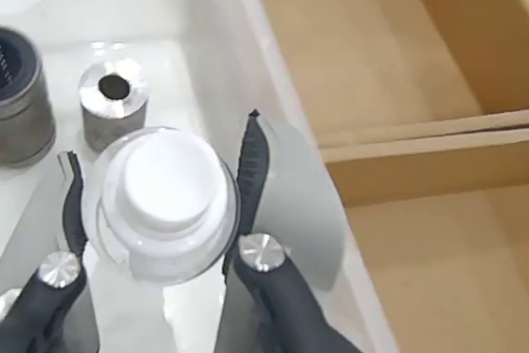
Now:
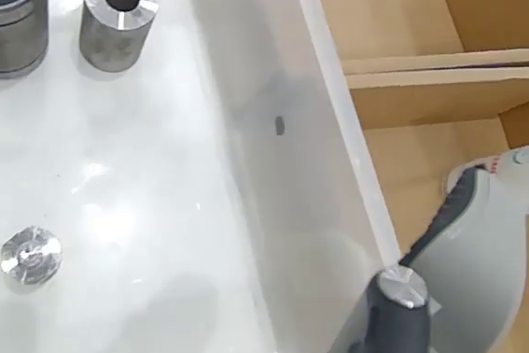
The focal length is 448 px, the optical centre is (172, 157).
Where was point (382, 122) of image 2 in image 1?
[398, 193]
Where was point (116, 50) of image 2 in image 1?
[113, 136]
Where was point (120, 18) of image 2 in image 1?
[113, 107]
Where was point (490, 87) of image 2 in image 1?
[504, 151]
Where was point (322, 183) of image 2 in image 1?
hidden
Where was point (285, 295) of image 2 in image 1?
out of view
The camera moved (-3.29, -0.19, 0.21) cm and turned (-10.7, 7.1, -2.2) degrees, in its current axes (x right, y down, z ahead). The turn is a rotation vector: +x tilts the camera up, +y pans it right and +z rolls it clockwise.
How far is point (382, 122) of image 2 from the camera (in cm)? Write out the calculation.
Same point in image 1: (398, 193)
Lens distortion: too large to triangulate
Estimated depth ~ 28.8 cm
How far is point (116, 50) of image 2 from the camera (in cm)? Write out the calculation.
Same point in image 1: (113, 136)
Lens distortion: small
Without the rotation = (113, 136) rotated by (10.7, -7.1, 2.2) degrees = (55, 45)
Disparity in x = 55 - 116 = -61 px
Pixels from centre = 55 - 172 = -117 px
Depth = (focal length * move right - pixels from centre * move ahead) / disparity = (448 * (-3.29) - (-117) * 0.21) / (-61) = (-1473.92 - (-24.57)) / (-61) = -1449.35 / (-61) = 23.8 cm
